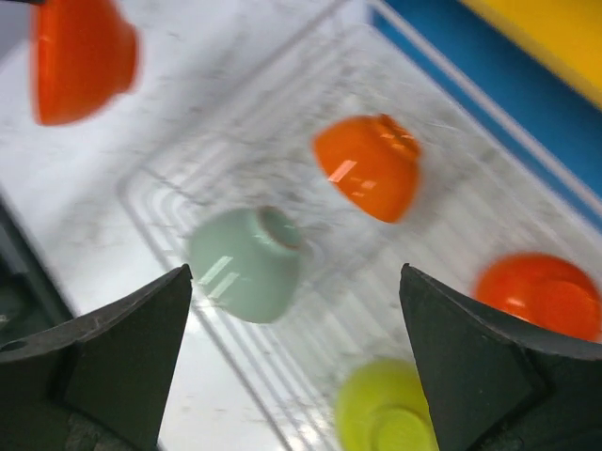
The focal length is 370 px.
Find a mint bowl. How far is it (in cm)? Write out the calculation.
Position in the image: (246, 264)
Opposite edges: (242, 209), (247, 320)
Apparent size = √((247 - 242)² + (320 - 209)²) = 111 px
True size ≈ 10.0 cm
Distance from the camera = focal length · true size / apparent size = 370 · 10.0 / 111 = 33.3 cm
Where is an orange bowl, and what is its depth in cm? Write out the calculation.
Position in the image: (369, 165)
Opposite edges: (329, 127), (414, 194)
Apparent size = √((414 - 329)² + (194 - 127)²) = 108 px
True size ≈ 10.0 cm
Distance from the camera = focal length · true size / apparent size = 370 · 10.0 / 108 = 34.3 cm
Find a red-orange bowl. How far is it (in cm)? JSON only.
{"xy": [537, 294], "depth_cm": 30.4}
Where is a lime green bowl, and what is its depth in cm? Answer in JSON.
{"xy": [387, 410], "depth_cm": 30.4}
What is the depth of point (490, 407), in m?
0.081
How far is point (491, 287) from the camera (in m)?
0.347
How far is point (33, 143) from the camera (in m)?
0.528
